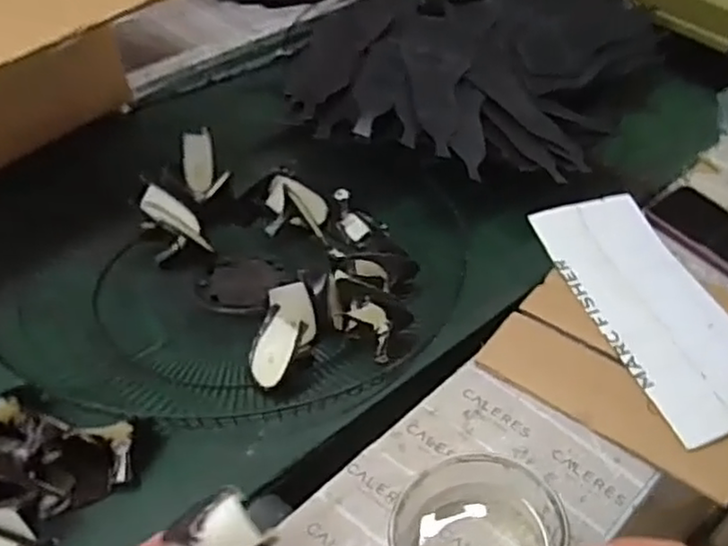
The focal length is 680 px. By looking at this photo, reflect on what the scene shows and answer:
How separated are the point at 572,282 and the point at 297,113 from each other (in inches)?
14.12

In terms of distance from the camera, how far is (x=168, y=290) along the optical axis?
722 millimetres

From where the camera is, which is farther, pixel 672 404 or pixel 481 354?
pixel 481 354

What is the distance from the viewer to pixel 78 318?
0.69m

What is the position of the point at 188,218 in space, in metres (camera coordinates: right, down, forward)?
(-0.169, -0.048, 0.777)

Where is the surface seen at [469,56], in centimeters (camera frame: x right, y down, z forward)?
(13.4, -25.5, 86.0)

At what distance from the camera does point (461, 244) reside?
0.72 m

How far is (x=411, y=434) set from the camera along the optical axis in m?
0.56

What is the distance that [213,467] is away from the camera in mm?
574

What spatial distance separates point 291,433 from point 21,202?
20.24 inches

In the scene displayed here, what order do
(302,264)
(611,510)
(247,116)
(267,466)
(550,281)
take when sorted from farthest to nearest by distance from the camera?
(247,116), (302,264), (550,281), (267,466), (611,510)

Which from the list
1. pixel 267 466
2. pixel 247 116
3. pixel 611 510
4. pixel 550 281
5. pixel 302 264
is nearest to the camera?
pixel 611 510

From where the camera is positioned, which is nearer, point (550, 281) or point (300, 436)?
point (300, 436)

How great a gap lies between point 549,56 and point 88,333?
683 millimetres

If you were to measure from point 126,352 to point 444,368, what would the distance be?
0.28 metres

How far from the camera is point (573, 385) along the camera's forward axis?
57.2 centimetres

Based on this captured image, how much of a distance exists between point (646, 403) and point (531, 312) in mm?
141

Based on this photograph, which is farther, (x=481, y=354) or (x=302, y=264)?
(x=302, y=264)

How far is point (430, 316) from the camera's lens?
0.69 metres

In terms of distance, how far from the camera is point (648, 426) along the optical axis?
0.53 m

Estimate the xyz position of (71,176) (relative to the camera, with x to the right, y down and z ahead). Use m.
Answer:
(-0.338, -0.106, 0.961)

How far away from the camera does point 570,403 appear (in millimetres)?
561

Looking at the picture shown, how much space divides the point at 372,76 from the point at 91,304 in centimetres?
38.1
